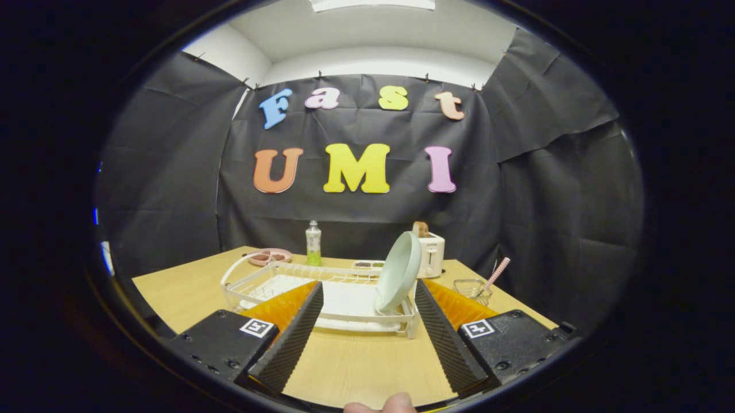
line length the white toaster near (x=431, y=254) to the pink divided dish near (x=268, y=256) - 65.2 centimeters
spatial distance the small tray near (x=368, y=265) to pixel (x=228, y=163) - 111.3 centimeters
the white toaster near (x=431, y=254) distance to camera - 59.1 centimeters
